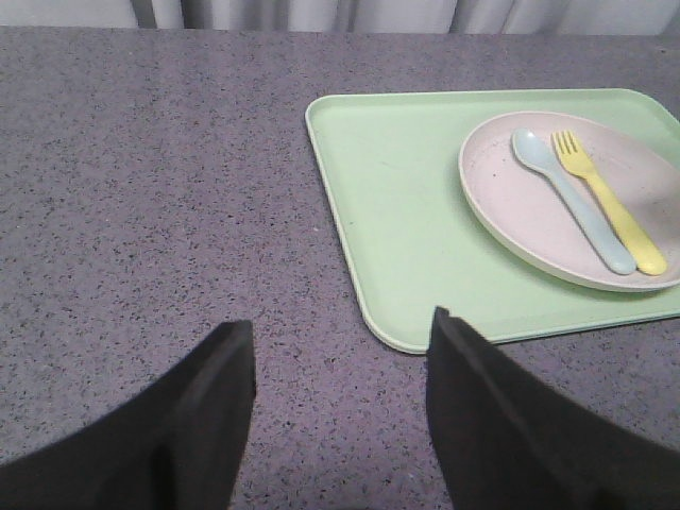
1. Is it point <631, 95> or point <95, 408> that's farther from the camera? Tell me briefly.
Looks like point <631, 95>.
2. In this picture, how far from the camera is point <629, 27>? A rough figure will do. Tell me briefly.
69 cm.
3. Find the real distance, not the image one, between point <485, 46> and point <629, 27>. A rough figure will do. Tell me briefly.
Approximately 23 cm.
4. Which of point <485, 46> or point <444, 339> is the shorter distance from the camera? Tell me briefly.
Point <444, 339> is in front.
